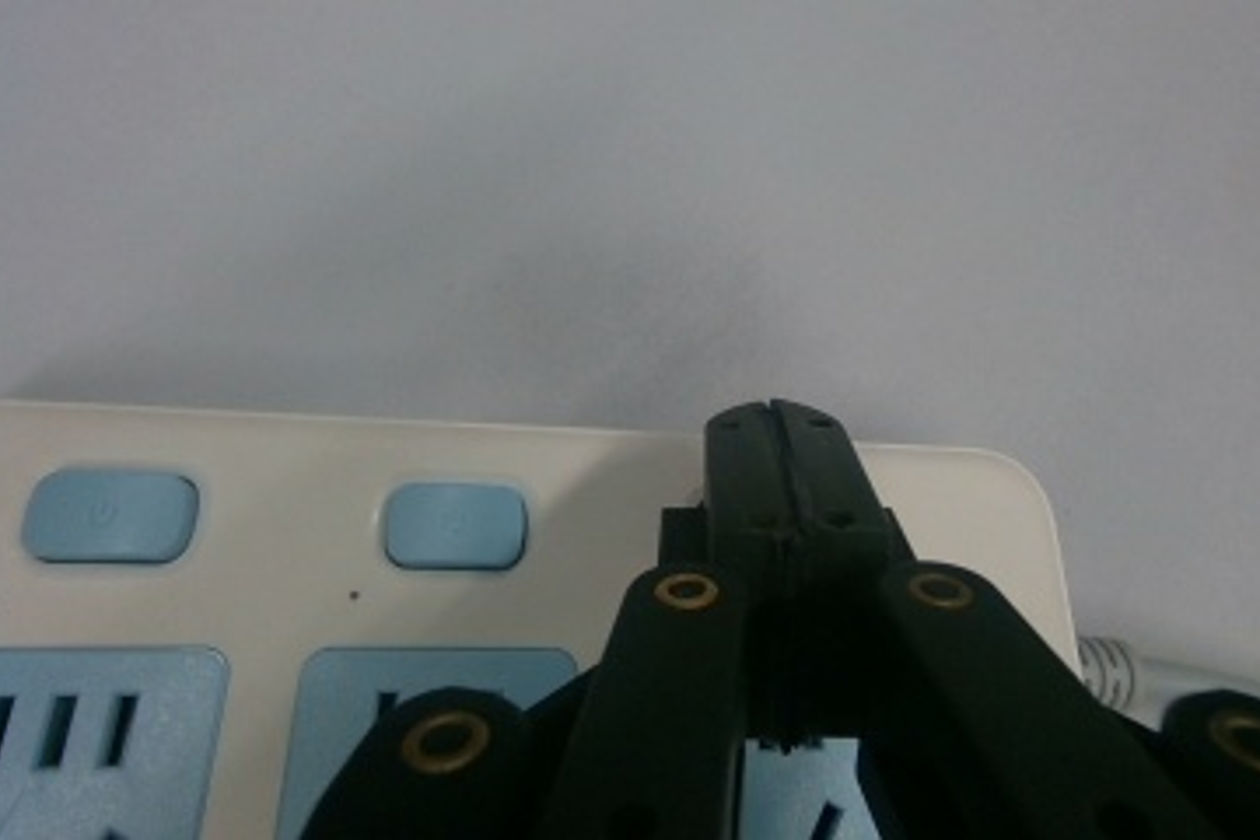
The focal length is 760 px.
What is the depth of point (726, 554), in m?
0.079
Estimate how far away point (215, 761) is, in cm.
8.9
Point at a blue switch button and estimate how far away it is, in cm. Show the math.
Pixel: (456, 526)
Endpoints: (383, 526), (526, 526)
Span in pixels = 526 - 383 = 143 px
Physical span ≈ 1.9 cm
Depth = focal length * physical span / span in pixels = 760 * 1.9 / 143 = 10.1 cm
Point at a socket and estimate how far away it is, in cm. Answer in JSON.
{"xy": [344, 691], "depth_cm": 9.4}
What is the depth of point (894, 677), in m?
0.069
